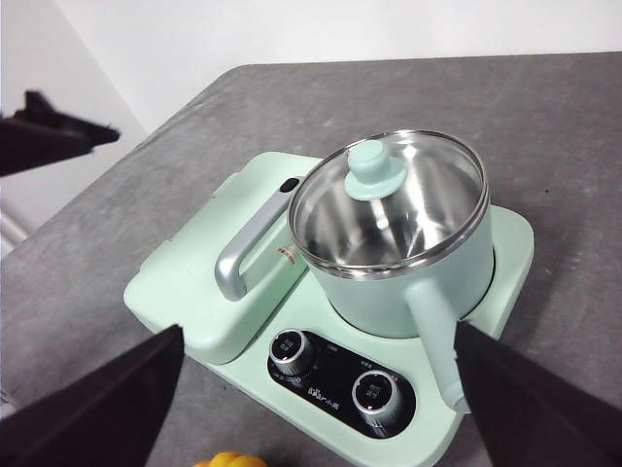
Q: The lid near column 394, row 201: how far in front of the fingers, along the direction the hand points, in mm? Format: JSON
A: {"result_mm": 210}
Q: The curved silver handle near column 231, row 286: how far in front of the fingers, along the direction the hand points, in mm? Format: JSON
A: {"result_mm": 242}
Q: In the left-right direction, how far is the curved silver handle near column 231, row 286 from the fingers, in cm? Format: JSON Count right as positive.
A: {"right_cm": -7.8}
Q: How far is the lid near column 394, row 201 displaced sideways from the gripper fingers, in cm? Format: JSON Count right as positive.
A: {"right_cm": 5.6}
